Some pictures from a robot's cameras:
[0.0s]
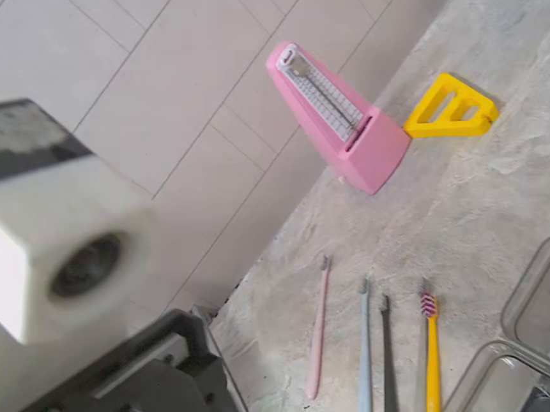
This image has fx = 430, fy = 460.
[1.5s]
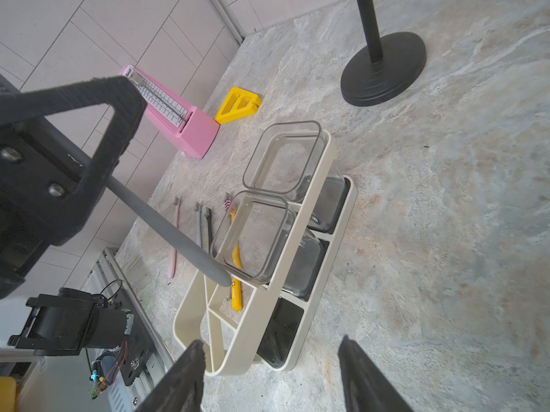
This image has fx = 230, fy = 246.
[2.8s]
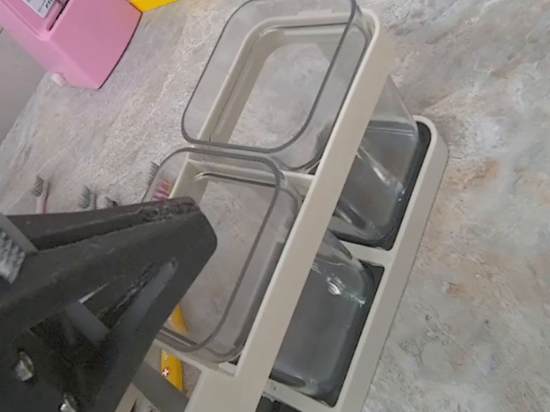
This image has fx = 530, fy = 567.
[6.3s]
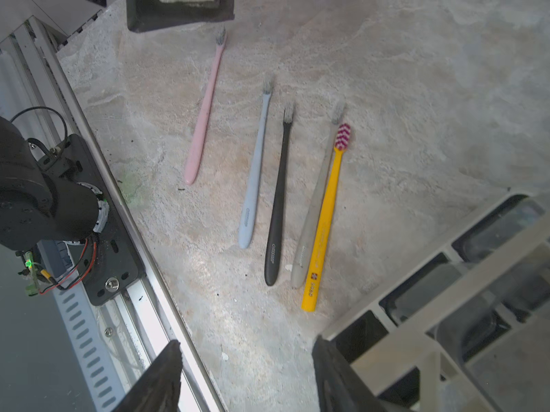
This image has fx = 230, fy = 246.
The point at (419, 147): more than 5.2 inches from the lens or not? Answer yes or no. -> Yes.
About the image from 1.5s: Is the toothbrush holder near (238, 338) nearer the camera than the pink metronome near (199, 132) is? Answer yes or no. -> Yes.
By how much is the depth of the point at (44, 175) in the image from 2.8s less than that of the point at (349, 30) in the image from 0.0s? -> 7.3 inches.
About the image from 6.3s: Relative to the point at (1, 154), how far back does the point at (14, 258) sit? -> ~4.4 inches.
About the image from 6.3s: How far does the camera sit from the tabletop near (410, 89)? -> ~10.7 inches.
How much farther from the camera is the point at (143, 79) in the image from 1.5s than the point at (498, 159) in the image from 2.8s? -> 7.2 inches.
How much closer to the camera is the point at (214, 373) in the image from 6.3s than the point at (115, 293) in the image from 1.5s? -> 10.7 inches.
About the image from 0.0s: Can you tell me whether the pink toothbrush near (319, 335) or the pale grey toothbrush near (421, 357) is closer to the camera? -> The pale grey toothbrush.
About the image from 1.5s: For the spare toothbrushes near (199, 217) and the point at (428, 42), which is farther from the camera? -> The spare toothbrushes near (199, 217).
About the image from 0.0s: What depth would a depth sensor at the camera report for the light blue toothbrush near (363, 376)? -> ~17.4 inches.
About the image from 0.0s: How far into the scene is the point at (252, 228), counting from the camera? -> ~31.2 inches.
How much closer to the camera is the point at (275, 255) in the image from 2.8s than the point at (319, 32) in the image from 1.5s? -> 12.5 inches.
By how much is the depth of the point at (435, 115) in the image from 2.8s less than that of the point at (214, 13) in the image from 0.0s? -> 14.4 inches.
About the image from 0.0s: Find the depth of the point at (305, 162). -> ~31.1 inches.
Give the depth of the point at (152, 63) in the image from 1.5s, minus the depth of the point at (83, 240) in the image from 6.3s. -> 15.4 inches.
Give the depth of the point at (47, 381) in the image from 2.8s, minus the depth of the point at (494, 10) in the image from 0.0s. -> -18.3 inches.
